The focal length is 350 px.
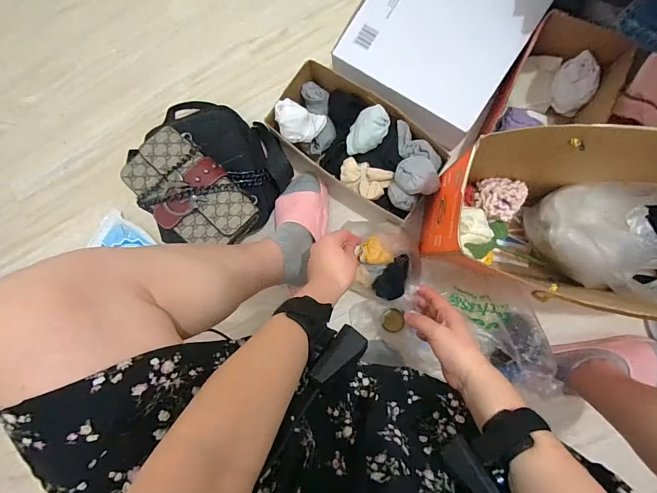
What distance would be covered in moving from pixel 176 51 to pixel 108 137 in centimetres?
22.4

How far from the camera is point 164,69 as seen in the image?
0.707 meters

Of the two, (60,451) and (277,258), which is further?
(277,258)

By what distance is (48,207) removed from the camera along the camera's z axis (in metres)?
0.732

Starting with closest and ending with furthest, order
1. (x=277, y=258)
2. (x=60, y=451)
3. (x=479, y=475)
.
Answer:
(x=60, y=451)
(x=479, y=475)
(x=277, y=258)

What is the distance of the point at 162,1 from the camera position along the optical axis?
0.716 metres

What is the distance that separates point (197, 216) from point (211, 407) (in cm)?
38.7

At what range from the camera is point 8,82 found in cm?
76.4

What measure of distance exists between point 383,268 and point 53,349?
1.478ft

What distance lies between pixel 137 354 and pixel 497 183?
1.731ft

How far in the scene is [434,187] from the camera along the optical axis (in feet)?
1.747

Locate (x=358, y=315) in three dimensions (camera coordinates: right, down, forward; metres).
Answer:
(0.055, 0.127, 0.646)

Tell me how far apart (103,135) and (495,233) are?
2.537 ft

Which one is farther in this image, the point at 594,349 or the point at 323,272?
the point at 594,349

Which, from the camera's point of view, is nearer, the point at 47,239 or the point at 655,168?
the point at 655,168

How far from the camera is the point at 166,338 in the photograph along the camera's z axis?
307 mm

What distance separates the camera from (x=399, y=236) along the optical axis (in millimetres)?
588

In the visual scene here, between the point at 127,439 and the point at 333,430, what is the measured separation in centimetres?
21.4

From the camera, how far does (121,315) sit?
283mm

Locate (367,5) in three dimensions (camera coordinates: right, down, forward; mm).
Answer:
(66, -402, 587)

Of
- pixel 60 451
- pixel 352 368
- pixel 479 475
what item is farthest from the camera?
pixel 352 368

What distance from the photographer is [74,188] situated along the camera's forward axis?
2.406ft

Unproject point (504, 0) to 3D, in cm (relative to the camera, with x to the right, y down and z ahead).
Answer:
(28.9, -40.4, 57.5)
